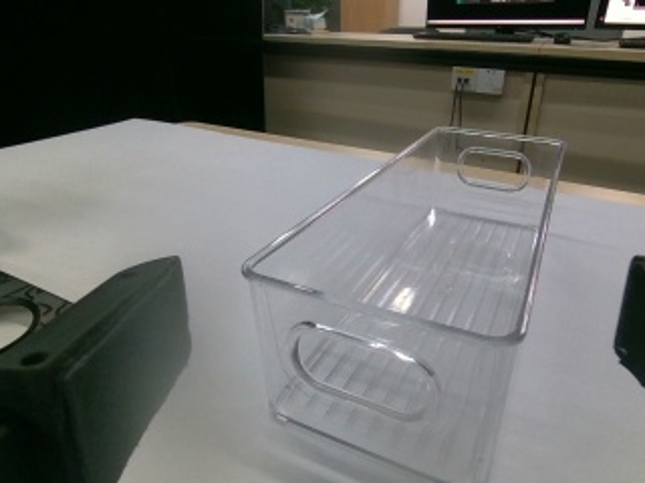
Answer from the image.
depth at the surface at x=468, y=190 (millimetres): 353
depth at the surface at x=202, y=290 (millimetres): 284
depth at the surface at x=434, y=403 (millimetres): 141
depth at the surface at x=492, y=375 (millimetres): 127
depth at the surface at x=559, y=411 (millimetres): 185
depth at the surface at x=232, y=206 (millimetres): 402
